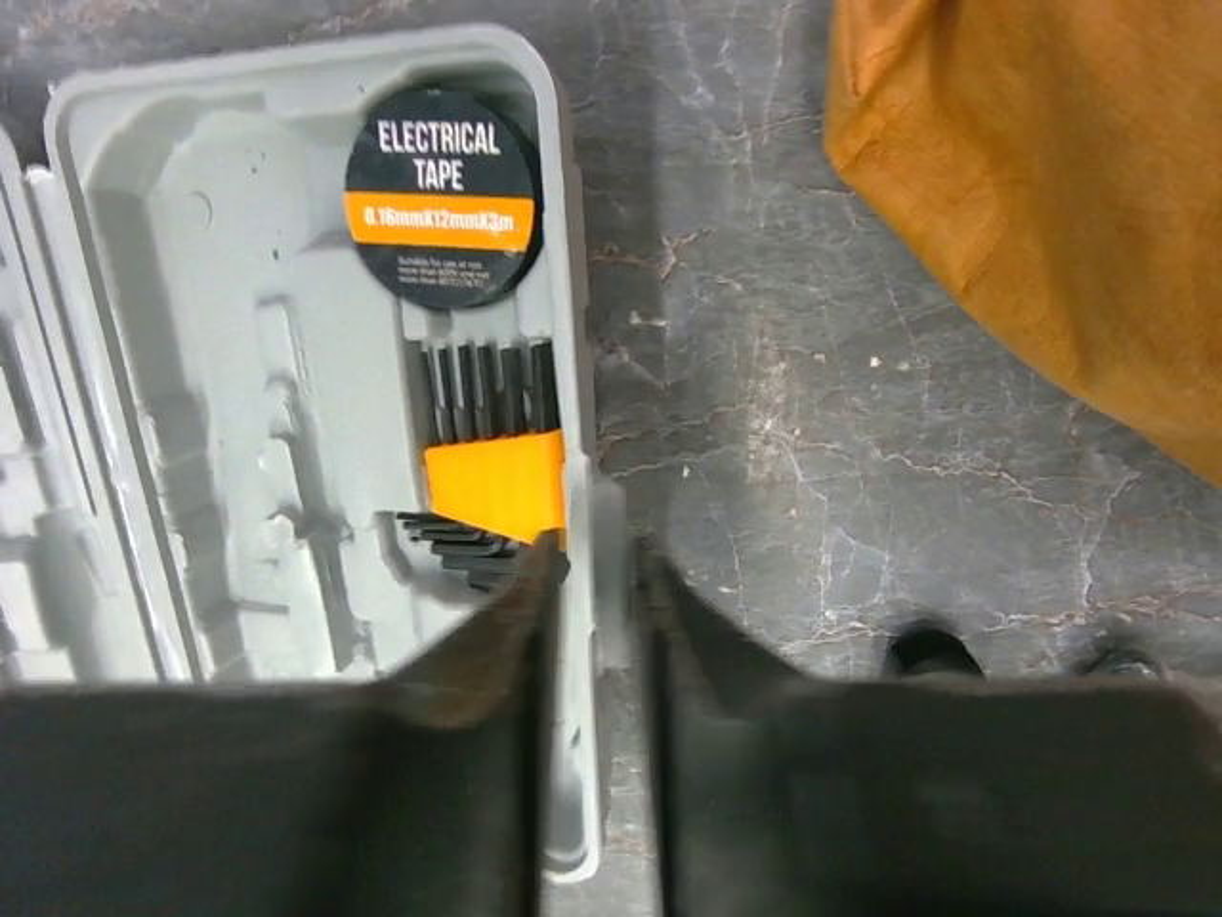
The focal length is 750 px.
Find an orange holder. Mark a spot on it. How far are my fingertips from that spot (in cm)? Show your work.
Where the fingertips would meet: pixel (597, 549), depth ≈ 14.9 cm
Orange holder: pixel (493, 476), depth ≈ 17.3 cm
Ahead = object depth - fingertip depth = 17.3 - 14.9 = 2.4 cm
Right of the fingertips ≈ -2.4 cm
Down from the fingertips ≈ -1.4 cm
Distance = sqrt(ahead^2 + right^2 + down^2) = sqrt(2.4^2 + (-2.4)^2 + (-1.4)^2) = 3.7 cm
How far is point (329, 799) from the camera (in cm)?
3.2
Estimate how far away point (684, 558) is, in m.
0.209
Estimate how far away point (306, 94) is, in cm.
15.2
